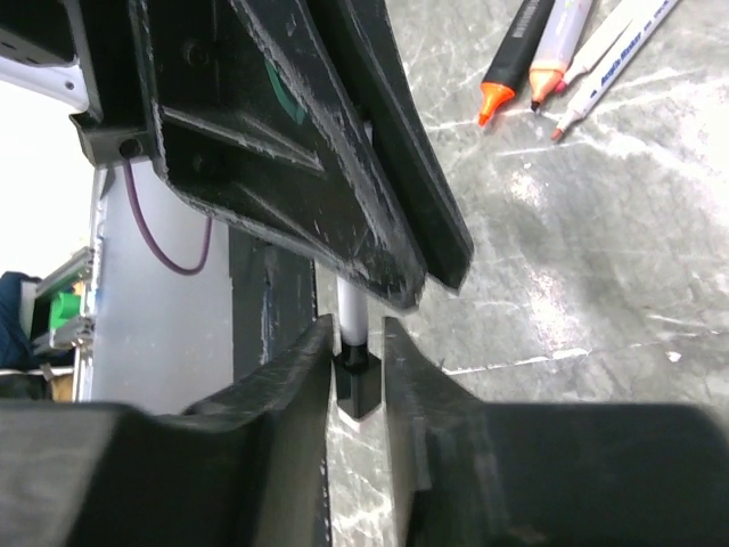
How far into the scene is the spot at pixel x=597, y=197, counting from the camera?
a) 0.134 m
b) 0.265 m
b
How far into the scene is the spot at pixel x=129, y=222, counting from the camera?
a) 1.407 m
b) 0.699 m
b
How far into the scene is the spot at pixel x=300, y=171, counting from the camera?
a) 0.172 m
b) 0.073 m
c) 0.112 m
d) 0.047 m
c
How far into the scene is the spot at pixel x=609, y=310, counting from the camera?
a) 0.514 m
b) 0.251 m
b
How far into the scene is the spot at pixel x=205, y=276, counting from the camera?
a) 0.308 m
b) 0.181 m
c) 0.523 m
c
